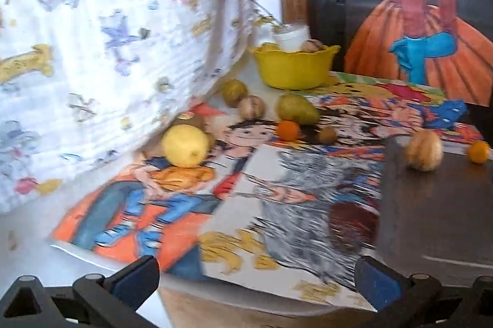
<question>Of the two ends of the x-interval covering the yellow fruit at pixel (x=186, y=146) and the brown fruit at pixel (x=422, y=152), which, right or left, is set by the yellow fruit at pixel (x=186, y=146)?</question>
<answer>left</answer>
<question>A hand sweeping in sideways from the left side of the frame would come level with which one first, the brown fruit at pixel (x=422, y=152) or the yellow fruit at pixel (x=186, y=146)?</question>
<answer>the yellow fruit</answer>
